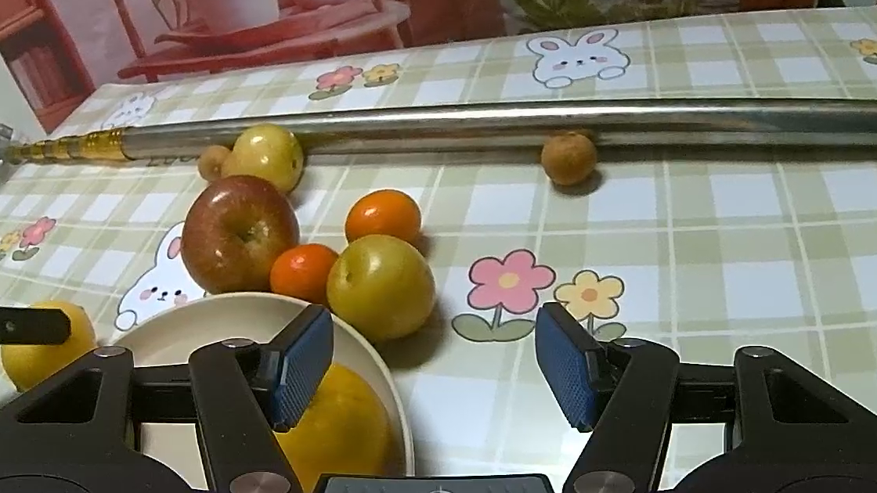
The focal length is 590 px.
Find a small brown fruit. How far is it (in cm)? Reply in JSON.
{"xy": [567, 159], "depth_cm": 31.0}
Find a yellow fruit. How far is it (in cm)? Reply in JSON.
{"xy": [27, 364], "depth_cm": 24.9}
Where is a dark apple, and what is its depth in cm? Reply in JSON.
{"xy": [240, 223], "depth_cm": 28.7}
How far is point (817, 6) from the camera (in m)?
0.580
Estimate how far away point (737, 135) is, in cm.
29.2
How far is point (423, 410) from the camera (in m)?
0.235
